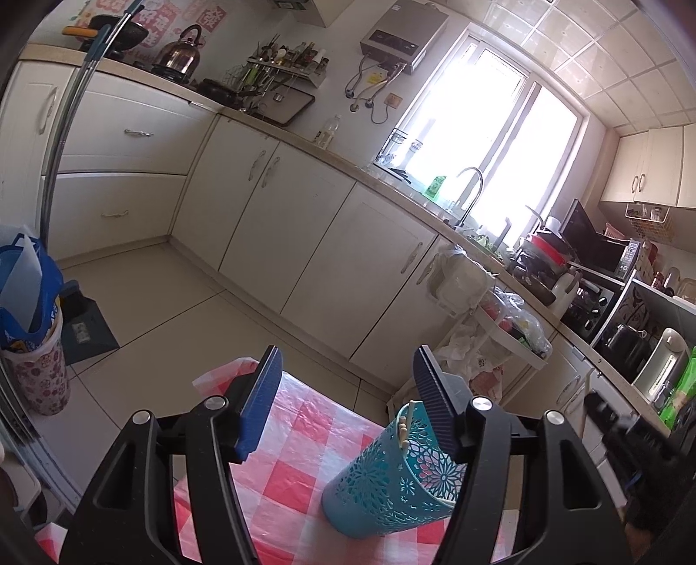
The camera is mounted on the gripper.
Input: Out of pixel [497, 343] and the red-and-white checked tablecloth at pixel [296, 474], which is closer in?
Output: The red-and-white checked tablecloth at pixel [296, 474]
Input: what is distance of the teal cut-out utensil holder at pixel [392, 483] to the camera
Answer in cm. A rough figure will do. Say it as you would aloud.
Output: Nineteen centimetres
Input: From the camera's viewpoint, is pixel [540, 330] closer in than pixel [122, 254]?
Output: Yes
Input: What's the spatial distance between the red-and-white checked tablecloth at pixel [296, 474] and the teal cut-out utensil holder at pixel [392, 483]? Answer in cm. A rough figure will do. Say it as you would aloud.
Output: Fifteen centimetres
